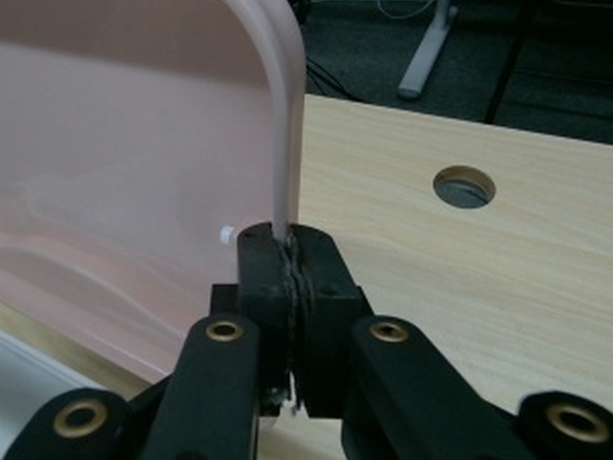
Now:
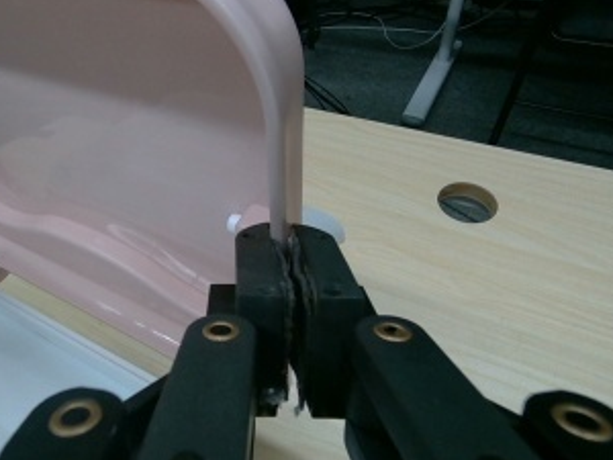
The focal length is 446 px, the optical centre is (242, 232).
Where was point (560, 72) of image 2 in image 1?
[560, 36]
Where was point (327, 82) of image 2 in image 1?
[320, 58]
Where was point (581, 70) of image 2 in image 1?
[581, 32]
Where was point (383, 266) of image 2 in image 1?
[378, 259]
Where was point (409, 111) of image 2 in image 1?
[405, 84]
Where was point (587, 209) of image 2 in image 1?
[588, 189]
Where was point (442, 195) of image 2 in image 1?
[438, 179]
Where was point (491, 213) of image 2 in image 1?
[489, 197]
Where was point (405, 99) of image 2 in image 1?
[400, 71]
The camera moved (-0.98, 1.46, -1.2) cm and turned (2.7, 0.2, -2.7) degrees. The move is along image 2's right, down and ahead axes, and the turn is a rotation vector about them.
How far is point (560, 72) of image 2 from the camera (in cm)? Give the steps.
In image 1: (560, 36)
Lens distortion: small
Corrected for the turn = (560, 36) rotated by (-2.7, -0.2, 2.7) degrees = (560, 76)
Disparity in y = 76 − 72 = 4 px, too small to triangulate
Depth ≈ 144.5 cm
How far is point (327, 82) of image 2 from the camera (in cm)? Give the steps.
In image 1: (320, 58)
Lens distortion: small
Corrected for the turn = (320, 58) rotated by (-2.7, -0.2, 2.7) degrees = (325, 86)
Disparity in y = 86 − 82 = 4 px, too small to triangulate
Depth ≈ 158.6 cm
